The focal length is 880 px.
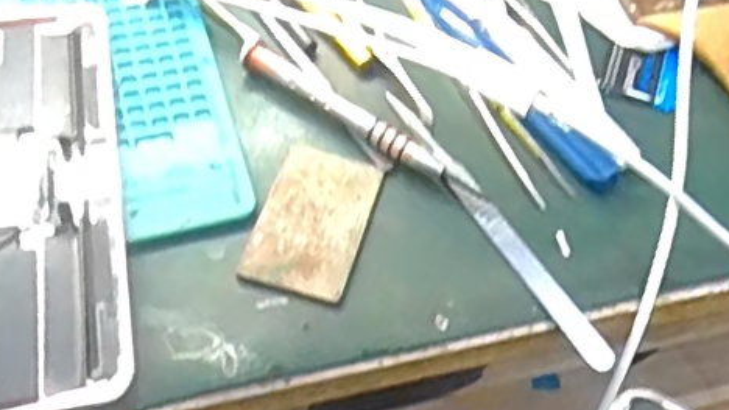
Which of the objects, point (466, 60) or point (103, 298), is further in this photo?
point (466, 60)

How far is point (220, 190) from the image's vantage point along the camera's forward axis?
1.036 ft

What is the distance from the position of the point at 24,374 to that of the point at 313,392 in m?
0.088

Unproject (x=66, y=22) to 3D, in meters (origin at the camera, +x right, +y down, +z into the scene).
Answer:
(-0.119, -0.073, 0.355)

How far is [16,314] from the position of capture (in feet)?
0.918

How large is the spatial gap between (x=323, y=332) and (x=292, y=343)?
0.036 ft

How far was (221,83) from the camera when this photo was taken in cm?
34.7

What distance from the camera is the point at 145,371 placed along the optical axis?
274 millimetres

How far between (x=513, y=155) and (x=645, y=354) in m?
0.180

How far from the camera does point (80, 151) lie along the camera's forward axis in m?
0.317

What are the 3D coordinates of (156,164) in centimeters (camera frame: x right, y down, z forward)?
(-7.5, -1.5, 32.3)

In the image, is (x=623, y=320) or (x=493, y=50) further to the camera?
(x=493, y=50)

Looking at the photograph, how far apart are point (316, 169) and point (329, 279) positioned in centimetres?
4.6

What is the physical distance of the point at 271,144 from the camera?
33.1 cm

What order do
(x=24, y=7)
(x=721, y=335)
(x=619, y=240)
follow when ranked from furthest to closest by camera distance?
1. (x=721, y=335)
2. (x=24, y=7)
3. (x=619, y=240)

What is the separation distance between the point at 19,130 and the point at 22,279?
63 millimetres

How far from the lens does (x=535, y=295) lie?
11.89 inches

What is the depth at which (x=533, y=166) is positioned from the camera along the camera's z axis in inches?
13.18

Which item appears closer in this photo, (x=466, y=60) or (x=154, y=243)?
(x=154, y=243)

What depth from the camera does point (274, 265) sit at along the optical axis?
30.1 centimetres

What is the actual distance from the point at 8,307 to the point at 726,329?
35.5cm

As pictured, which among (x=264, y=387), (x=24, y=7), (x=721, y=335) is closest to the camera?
(x=264, y=387)

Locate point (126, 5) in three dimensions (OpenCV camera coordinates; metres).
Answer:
(-0.098, -0.082, 0.364)
